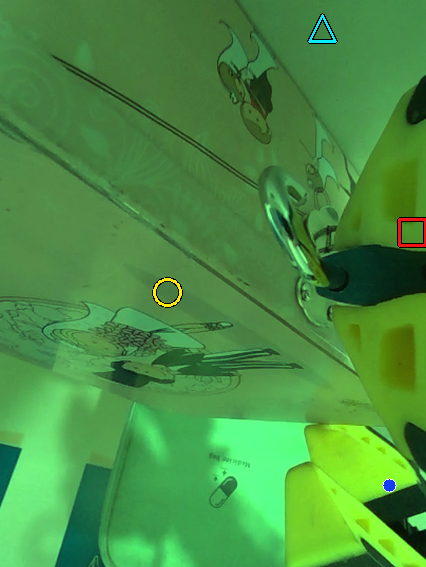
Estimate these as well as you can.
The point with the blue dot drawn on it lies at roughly 23 centimetres from the camera.
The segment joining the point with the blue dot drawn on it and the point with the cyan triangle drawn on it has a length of 22 centimetres.
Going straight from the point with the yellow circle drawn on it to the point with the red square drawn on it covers 6 centimetres.
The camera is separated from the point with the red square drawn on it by 6 centimetres.
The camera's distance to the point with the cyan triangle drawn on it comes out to 12 centimetres.
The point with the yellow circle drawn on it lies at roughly 10 centimetres from the camera.
